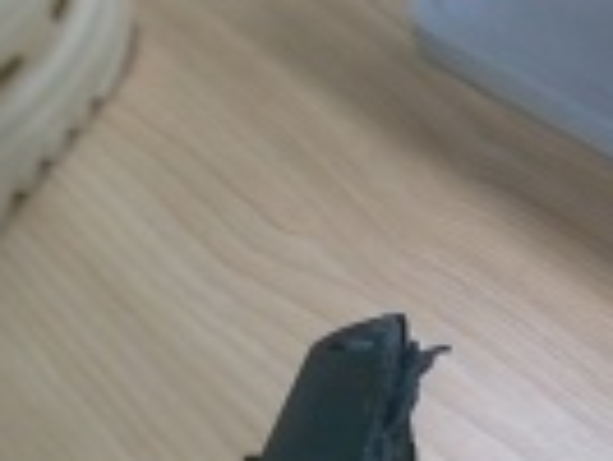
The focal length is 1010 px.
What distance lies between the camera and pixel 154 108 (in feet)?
1.21

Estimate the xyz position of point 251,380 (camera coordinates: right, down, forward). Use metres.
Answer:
(-0.014, 0.040, 0.270)

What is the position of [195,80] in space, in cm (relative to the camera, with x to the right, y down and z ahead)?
(-3.6, -5.2, 37.3)

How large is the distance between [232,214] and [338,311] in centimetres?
5.8

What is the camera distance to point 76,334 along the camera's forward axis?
302 mm

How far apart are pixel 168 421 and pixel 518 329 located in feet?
0.31

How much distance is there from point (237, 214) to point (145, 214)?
32 millimetres

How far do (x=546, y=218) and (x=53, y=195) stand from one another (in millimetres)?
165

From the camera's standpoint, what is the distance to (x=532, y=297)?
25.9cm

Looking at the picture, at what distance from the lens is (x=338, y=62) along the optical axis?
355mm

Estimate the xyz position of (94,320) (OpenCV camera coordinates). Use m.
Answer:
(-0.059, 0.027, 0.304)

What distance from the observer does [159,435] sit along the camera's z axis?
0.27 meters

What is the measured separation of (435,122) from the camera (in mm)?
319

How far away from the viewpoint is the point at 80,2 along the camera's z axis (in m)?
0.37

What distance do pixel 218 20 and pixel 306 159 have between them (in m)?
0.09

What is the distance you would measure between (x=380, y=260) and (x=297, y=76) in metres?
0.10

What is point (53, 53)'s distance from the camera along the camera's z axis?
360 millimetres

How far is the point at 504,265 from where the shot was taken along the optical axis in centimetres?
27.0
